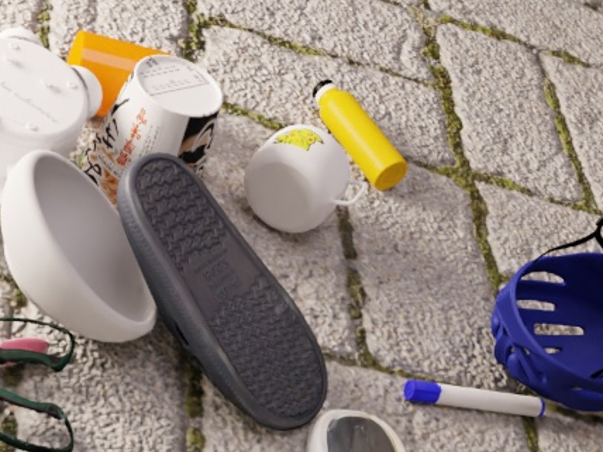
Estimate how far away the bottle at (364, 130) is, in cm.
141.1
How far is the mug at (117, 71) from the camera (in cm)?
130.6
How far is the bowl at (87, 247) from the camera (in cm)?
107.5
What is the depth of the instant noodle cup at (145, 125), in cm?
121.5
